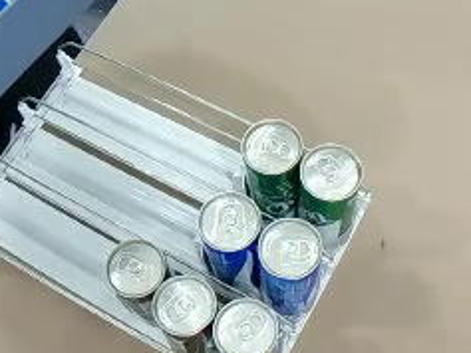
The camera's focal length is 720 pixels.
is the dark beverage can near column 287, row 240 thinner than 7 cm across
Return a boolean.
true
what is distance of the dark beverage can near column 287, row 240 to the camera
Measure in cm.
56.1 cm, roughly.
